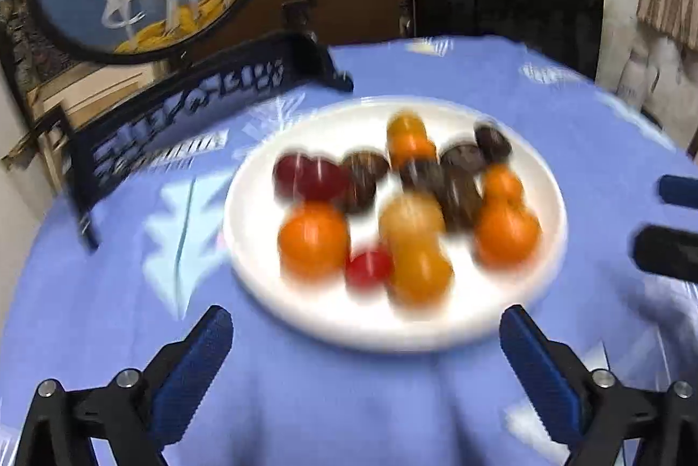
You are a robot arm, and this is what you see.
If a sheet slid horizontally across the camera's lens and covered the red fruit at column 368, row 270 before the dark brown wrinkled fruit at column 496, row 149, which side did it come in from, right or left? Answer: left
If the camera turned away from the dark brown wrinkled fruit at column 496, row 149 by mistake, from which edge of the view would the dark brown wrinkled fruit at column 496, row 149 leave, right or left? Answer: right
In OpenGL-style texture coordinates with v = 0 at the bottom of the image, which has the greater v, the red fruit at column 368, row 270 or the dark brown wrinkled fruit at column 496, row 149? Answer: the dark brown wrinkled fruit
